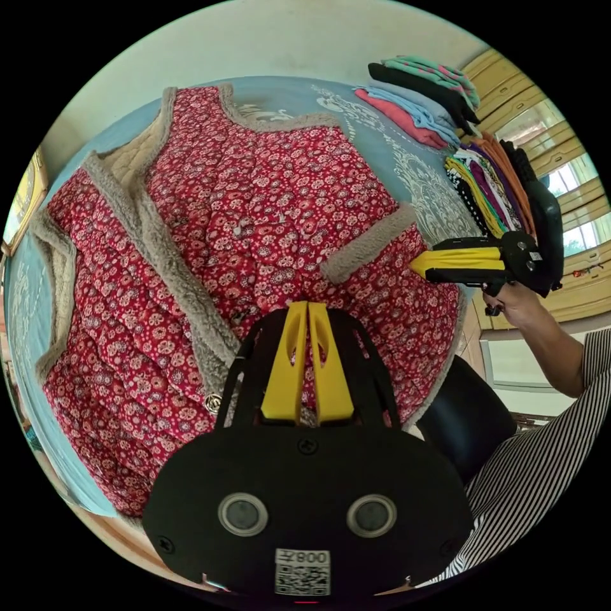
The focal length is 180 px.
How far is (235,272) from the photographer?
17.8cm

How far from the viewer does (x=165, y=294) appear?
0.521 ft

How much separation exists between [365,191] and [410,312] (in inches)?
6.85

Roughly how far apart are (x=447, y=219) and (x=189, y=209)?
570mm

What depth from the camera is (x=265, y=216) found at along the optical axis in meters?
0.19

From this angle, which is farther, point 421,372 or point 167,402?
point 421,372

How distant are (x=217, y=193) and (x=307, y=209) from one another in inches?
4.73

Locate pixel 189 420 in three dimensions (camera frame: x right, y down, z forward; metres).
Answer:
(-0.127, 0.119, 0.147)

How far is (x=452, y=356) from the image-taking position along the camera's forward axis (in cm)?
22.3

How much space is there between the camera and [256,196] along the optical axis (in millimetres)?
194

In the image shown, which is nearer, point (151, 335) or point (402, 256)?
point (151, 335)

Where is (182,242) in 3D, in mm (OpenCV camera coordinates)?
(-139, -76, 163)

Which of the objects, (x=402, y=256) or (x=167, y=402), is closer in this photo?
(x=167, y=402)

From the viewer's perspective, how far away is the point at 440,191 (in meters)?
0.37

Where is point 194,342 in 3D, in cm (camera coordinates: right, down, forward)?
(-11.5, 3.3, 16.1)

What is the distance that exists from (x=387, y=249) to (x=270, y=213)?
15.6 centimetres

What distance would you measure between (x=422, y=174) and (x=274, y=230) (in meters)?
0.52

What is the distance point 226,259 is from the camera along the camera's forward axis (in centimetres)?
18.0

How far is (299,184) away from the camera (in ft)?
0.65

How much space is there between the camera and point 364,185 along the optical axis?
20.0 cm

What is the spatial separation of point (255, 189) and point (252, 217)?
4.7 cm
